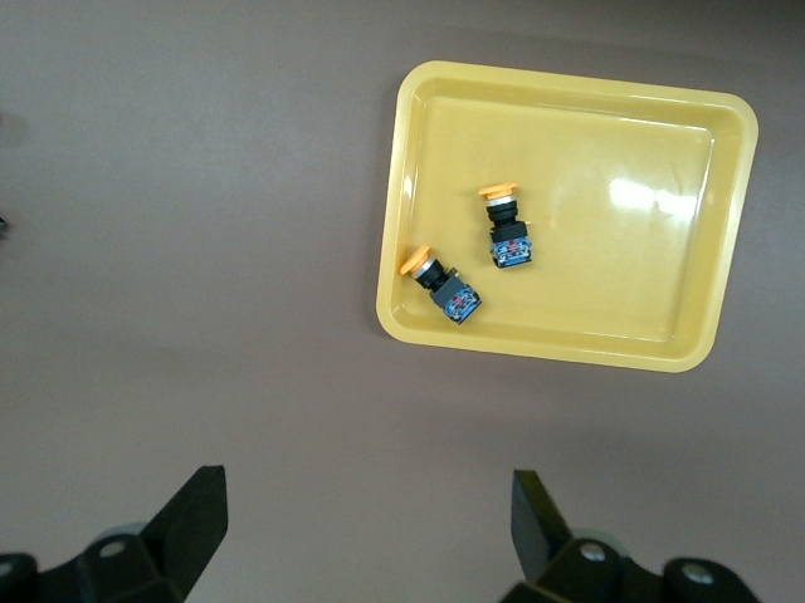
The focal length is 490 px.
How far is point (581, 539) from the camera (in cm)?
11.0
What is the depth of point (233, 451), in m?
0.534
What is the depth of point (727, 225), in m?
0.457
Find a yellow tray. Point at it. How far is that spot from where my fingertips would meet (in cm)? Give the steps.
Where the fingertips would meet: at (373, 480), depth ≈ 16.4 cm
Yellow tray: at (630, 172), depth ≈ 47.5 cm
Ahead = object depth − fingertip depth = 47.5 − 16.4 = 31.1 cm
Right of the fingertips ≈ 23.2 cm
Down from the fingertips ≈ -18.8 cm
Distance = √(ahead² + right² + down²) = √(31.1² + 23.2² + (-18.8)²) = 43.1 cm
